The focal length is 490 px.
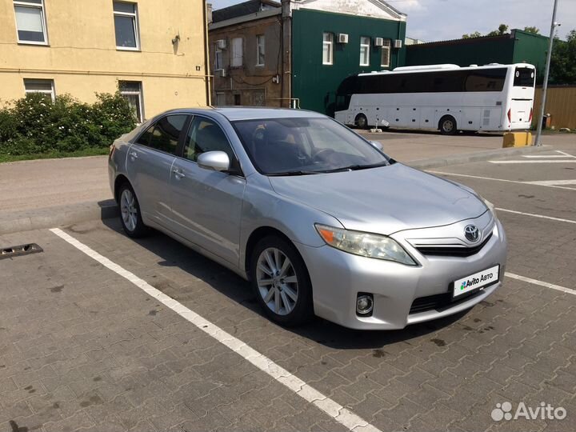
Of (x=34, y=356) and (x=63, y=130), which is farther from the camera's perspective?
(x=63, y=130)

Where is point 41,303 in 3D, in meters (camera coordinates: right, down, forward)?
(-2.12, 0.75, 4.20)

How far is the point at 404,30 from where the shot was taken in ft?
107

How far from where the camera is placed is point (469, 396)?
9.56 feet

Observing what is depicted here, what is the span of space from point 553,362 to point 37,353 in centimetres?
353

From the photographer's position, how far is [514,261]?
17.3 ft

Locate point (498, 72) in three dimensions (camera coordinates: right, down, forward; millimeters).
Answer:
(9633, -6562, 22312)

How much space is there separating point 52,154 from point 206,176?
35.6ft

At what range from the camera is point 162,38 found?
1867 cm

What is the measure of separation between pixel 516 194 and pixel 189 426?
8.19 m

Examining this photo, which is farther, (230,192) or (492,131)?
(492,131)

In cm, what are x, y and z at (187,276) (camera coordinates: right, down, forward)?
(-99, 59, 480)

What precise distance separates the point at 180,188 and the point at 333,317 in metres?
2.21

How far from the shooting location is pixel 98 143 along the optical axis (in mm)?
14984

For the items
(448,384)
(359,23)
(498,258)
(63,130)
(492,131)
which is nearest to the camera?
(448,384)

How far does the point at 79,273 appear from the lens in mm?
4926

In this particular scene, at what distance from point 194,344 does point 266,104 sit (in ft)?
92.5

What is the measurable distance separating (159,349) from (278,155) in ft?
6.20

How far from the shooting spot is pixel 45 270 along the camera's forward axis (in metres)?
5.00

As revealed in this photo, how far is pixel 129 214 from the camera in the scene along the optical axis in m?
6.02

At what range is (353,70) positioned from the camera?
3078cm

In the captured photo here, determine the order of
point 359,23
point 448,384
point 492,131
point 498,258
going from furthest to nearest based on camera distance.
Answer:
1. point 359,23
2. point 492,131
3. point 498,258
4. point 448,384

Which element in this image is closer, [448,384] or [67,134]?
[448,384]
